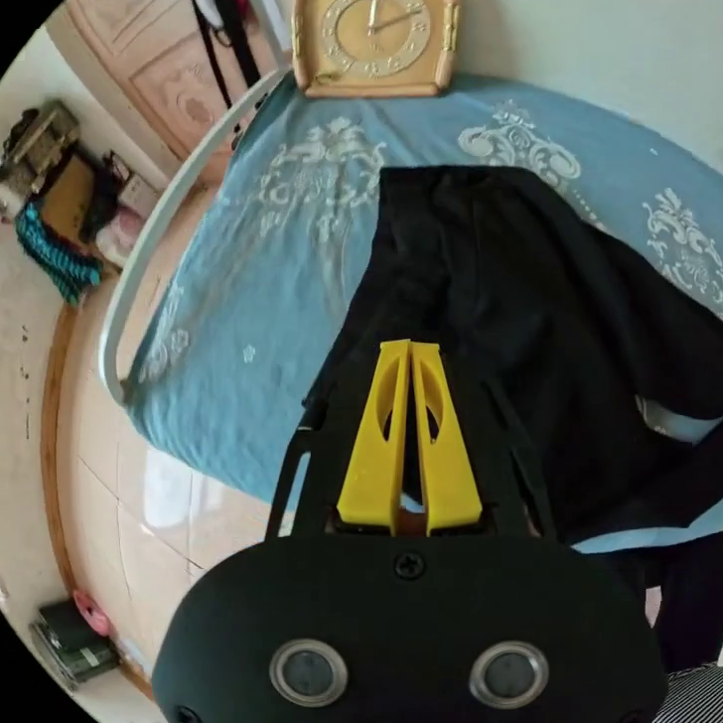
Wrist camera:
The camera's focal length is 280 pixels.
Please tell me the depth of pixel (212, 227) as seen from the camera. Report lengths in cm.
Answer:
around 57.1 centimeters
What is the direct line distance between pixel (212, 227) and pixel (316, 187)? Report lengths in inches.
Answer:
around 10.4 inches
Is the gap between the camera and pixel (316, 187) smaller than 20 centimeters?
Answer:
no
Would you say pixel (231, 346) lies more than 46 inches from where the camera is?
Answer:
no
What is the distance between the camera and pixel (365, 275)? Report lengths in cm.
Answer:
around 44.5 centimeters
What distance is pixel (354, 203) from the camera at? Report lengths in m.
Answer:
around 0.502 meters
